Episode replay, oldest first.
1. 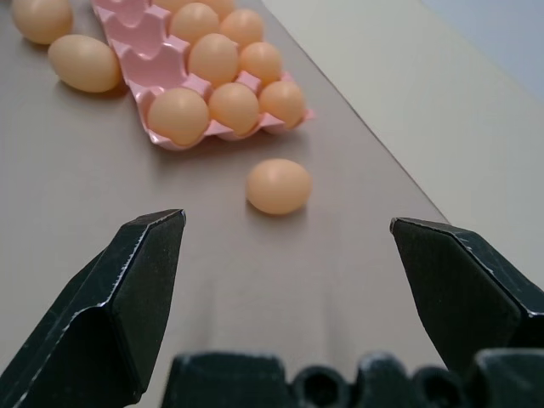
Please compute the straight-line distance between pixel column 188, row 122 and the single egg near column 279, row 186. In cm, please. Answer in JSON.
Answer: {"estimate_cm": 7.6}
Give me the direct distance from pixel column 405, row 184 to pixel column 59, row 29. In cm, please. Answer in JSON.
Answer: {"estimate_cm": 31.9}
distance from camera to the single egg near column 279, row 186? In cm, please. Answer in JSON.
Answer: {"estimate_cm": 22.4}
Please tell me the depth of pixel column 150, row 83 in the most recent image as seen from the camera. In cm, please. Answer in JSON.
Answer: {"estimate_cm": 25.6}
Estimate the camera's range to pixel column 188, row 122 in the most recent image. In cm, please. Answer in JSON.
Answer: {"estimate_cm": 22.9}
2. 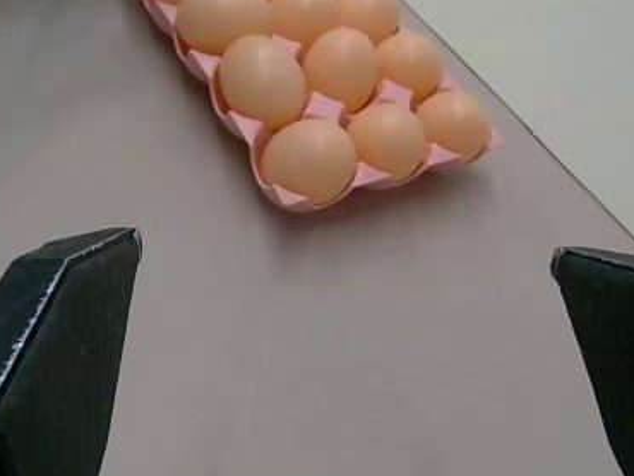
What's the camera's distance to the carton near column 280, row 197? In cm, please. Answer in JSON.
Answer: {"estimate_cm": 29.6}
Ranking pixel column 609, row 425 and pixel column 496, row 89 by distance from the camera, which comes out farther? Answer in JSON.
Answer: {"estimate": "pixel column 496, row 89"}
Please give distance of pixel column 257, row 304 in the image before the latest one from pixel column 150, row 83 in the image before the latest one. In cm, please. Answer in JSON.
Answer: {"estimate_cm": 18.1}
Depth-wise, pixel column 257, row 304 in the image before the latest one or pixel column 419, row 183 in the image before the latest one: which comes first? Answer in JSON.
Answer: {"estimate": "pixel column 257, row 304 in the image before the latest one"}
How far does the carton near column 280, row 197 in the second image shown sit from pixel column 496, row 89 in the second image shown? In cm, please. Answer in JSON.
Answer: {"estimate_cm": 18.8}
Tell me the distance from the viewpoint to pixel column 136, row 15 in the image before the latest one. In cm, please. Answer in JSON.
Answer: {"estimate_cm": 28.9}
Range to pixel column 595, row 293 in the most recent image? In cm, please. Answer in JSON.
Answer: {"estimate_cm": 9.3}
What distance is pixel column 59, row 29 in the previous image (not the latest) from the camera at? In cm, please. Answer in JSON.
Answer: {"estimate_cm": 27.3}
